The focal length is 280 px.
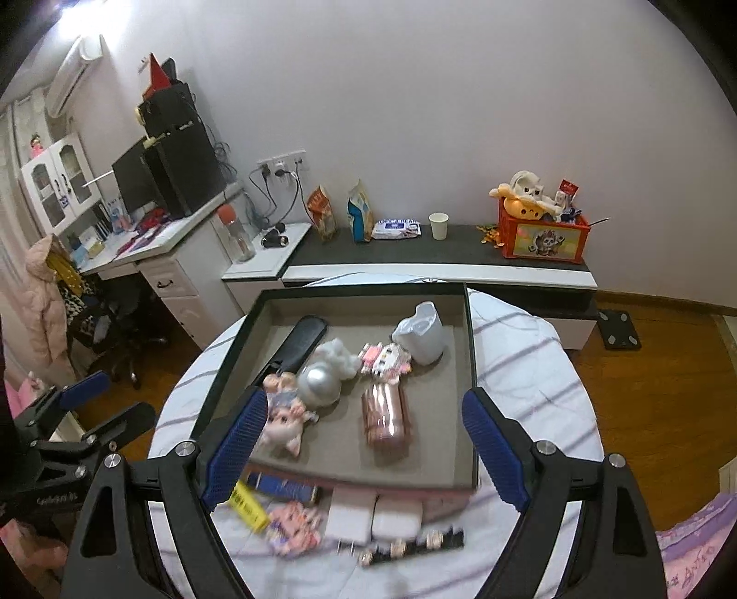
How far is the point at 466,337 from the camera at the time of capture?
0.987ft

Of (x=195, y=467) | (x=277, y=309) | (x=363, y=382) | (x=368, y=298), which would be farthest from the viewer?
(x=277, y=309)

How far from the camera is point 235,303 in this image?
1.226m

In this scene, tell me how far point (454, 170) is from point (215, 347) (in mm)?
1020

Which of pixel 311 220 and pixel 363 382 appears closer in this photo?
pixel 363 382

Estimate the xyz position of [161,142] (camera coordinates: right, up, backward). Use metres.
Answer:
(-0.775, 0.667, -0.726)

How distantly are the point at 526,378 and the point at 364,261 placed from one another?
0.830 m

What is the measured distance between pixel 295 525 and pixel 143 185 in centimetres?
169.7

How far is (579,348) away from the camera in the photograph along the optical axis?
36.94 inches

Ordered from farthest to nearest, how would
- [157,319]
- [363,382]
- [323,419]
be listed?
[157,319]
[363,382]
[323,419]

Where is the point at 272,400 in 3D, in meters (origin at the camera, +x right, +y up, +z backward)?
(-0.093, -0.086, -0.272)

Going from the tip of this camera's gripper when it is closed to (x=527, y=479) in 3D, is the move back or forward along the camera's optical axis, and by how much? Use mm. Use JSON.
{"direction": "back", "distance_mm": 70}

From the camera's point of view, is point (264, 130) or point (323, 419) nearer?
point (323, 419)

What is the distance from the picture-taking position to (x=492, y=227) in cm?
106.9

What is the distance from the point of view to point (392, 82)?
0.762 meters

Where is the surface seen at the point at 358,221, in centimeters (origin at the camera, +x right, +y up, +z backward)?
(-2.0, 36.8, -106.3)

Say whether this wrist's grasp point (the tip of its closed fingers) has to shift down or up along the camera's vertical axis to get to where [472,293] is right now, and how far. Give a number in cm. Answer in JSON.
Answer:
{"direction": "up", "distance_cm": 6.9}

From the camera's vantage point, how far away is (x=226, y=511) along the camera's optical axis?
23.0 cm

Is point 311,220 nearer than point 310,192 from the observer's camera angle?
No

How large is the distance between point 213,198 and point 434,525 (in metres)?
1.329

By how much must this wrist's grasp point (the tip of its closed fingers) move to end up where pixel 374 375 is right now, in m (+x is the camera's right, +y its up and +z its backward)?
(0.011, -0.028, -0.174)

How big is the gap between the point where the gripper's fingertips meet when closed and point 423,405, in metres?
0.180

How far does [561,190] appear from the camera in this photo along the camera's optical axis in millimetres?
834

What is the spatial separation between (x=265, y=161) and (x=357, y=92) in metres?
0.521

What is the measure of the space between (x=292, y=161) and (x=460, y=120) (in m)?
0.714

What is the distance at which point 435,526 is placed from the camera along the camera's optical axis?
198mm

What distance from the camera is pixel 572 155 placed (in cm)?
75.0
